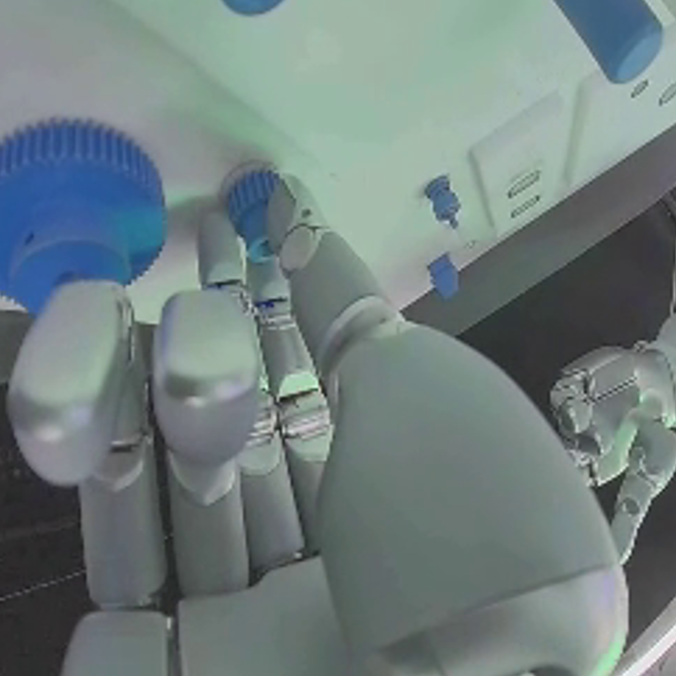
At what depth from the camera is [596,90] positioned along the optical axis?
0.471ft

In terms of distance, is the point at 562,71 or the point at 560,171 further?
the point at 560,171

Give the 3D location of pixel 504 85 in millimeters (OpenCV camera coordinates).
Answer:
(68, -85, 133)

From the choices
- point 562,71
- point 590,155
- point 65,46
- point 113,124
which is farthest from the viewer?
point 590,155

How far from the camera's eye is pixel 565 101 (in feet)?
0.507

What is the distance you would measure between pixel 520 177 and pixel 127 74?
20.3cm

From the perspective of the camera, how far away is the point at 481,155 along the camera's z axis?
0.542 ft

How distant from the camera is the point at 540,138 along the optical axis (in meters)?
0.170

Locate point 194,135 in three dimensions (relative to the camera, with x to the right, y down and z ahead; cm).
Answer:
(-4.3, -4.7, 10.0)

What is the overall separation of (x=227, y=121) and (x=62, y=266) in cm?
5.6

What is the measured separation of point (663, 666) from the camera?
160.1cm

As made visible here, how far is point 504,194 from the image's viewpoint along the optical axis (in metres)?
0.210

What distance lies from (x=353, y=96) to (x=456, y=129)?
0.073 m

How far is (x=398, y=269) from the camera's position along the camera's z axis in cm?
26.5

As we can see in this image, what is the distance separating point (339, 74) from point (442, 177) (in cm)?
10.5

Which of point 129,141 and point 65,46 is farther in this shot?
point 129,141

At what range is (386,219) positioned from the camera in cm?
19.6

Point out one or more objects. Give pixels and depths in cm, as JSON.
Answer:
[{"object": "blue gear", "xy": [60, 208], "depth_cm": 7.8}]
